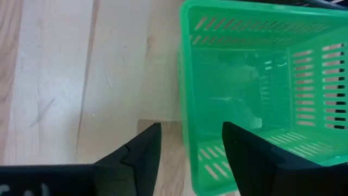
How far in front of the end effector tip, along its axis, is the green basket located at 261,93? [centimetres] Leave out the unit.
6.3

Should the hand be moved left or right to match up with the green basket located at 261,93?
right

